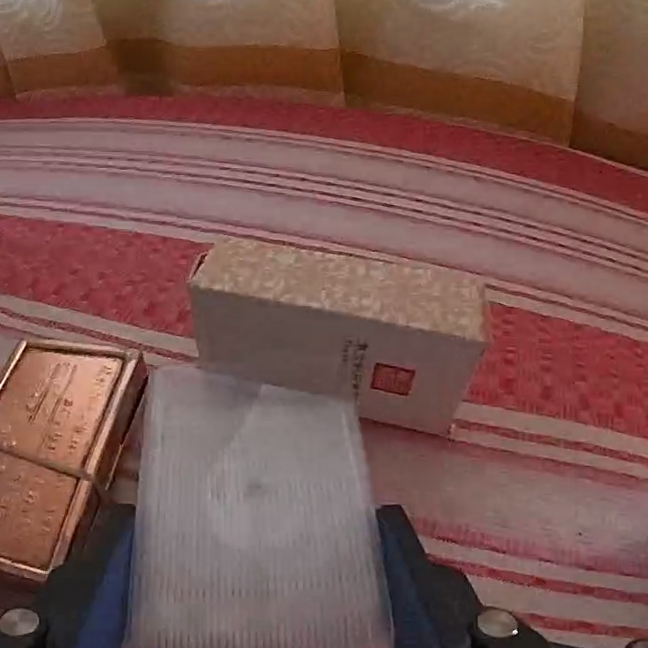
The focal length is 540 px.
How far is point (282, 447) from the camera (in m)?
0.13
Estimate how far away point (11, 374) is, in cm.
15.2
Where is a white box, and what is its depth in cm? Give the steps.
Pixel: (397, 337)
Opposite edges: (190, 298), (479, 359)
Apparent span = √((479 - 190)² + (359 - 298)²) = 295 px
Actual span ≈ 7.6 cm
Depth = focal length · actual span / apparent span = 540 · 7.6 / 295 = 13.9 cm
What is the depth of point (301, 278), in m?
0.14
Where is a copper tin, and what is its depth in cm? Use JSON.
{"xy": [38, 461], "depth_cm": 13.2}
